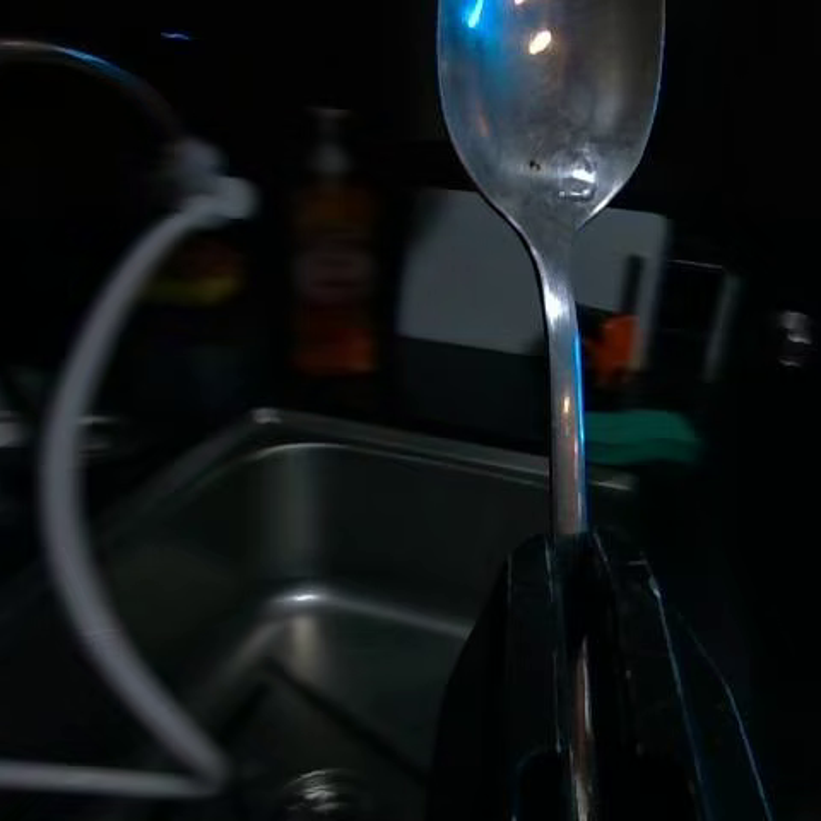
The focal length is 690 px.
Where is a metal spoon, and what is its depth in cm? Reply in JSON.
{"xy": [549, 81], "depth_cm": 13.2}
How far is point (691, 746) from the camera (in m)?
0.066
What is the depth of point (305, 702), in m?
0.619
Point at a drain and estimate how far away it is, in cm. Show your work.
Position in the image: (322, 794)
Edge pixels: (281, 794), (366, 794)
Span in pixels = 366 − 281 = 85 px
True span ≈ 6.6 cm
Distance from the camera = focal length × true span / span in pixels = 690 × 6.6 / 85 = 53.6 cm
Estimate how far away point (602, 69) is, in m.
0.132
